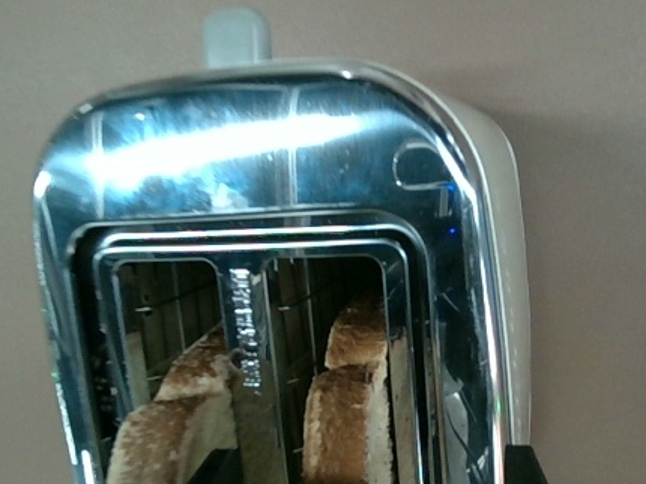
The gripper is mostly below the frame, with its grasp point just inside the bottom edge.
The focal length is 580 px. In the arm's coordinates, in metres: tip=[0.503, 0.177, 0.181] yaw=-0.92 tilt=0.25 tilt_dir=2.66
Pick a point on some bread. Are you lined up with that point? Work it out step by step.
Bread: pixel (347, 447)
Where the gripper would land: (374, 469)
Gap right in the image ≈ -0.001 m
Gap up in the image ≈ 0.017 m
Image right, in the arm's axes = (cos(yaw), sin(yaw)) = (cos(-0.92), sin(-0.92)) = (0.606, -0.796)
Image up, in the arm's axes = (-sin(yaw), cos(yaw)) = (0.796, 0.606)
Move = gap right · image right + gap up · image up = -0.001 · (0.606, -0.796) + 0.017 · (0.796, 0.606) = (0.013, 0.011) m
Target = tip + move = (0.503, 0.177) + (0.013, 0.011) = (0.516, 0.188) m
Length of the move = √(0.013² + 0.011²) = 0.017 m
Lined up (within 0.02 m)? 0.017 < 0.02, so yes
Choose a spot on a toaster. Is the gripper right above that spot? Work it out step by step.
Toaster: pixel (236, 197)
Where the gripper would land: (374, 469)
Gap right in the image ≈ -0.042 m
Gap up in the image ≈ 0.075 m
Image right, in the arm's axes = (cos(yaw), sin(yaw)) = (cos(-0.92), sin(-0.92)) = (0.606, -0.796)
Image up, in the arm's axes = (-sin(yaw), cos(yaw)) = (0.796, 0.606)
Move = gap right · image right + gap up · image up = -0.042 · (0.606, -0.796) + 0.075 · (0.796, 0.606) = (0.034, 0.079) m
Target = tip + move = (0.503, 0.177) + (0.034, 0.079) = (0.537, 0.256) m
Length of the move = √(0.034² + 0.079²) = 0.086 m
Lined up (within 0.02 m)? 0.086 ≥ 0.02, so no
